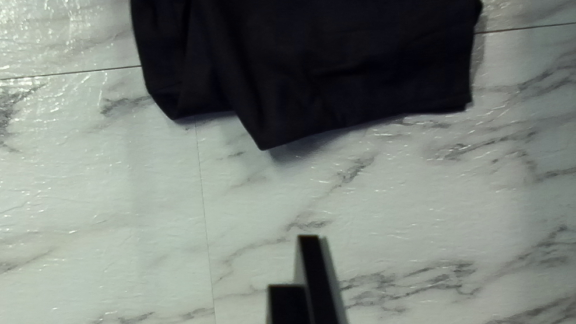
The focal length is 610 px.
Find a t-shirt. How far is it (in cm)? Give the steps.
Position in the image: (337, 37)
Endpoints: (136, 40), (473, 40)
Span in pixels = 473 - 136 = 337 px
Actual span ≈ 24.4 cm
Depth = focal length * actual span / span in pixels = 610 * 24.4 / 337 = 44.2 cm
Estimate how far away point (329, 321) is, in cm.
11.3
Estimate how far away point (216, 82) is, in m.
0.448
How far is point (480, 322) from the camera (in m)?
0.487
